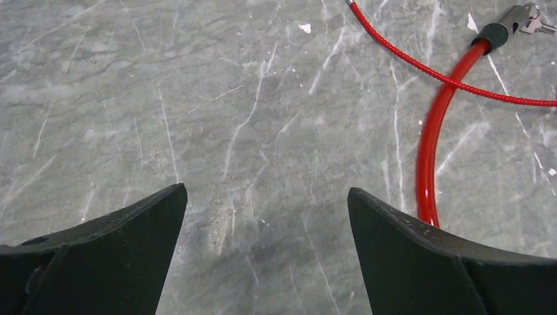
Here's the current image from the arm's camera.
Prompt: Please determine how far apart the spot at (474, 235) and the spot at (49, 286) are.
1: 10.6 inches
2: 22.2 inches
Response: 1

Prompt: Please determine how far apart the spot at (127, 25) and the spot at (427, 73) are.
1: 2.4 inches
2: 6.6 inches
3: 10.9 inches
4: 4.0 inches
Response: 3

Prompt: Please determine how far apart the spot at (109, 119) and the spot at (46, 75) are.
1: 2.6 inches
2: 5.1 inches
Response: 1

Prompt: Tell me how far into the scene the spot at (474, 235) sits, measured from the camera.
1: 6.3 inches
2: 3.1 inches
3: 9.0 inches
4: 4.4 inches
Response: 3

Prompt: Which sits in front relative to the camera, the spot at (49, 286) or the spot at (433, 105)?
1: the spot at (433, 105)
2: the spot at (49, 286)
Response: 2

